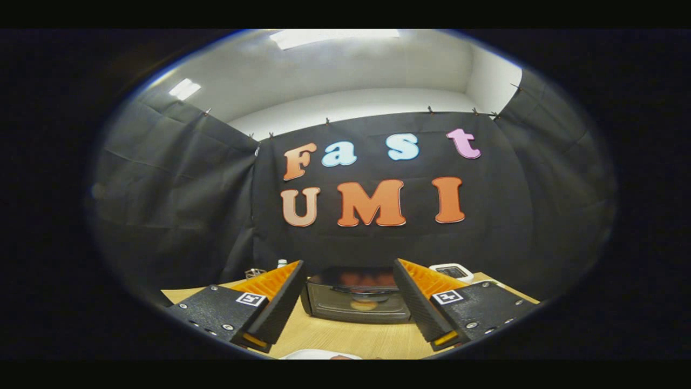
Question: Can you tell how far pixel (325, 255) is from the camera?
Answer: 41.3 inches, roughly.

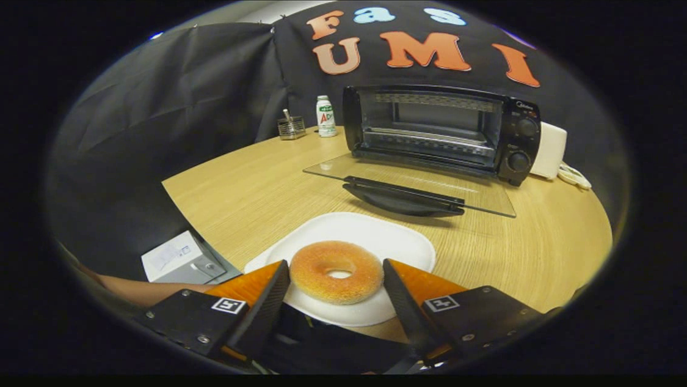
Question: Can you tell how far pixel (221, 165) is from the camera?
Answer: 22.8 inches, roughly.

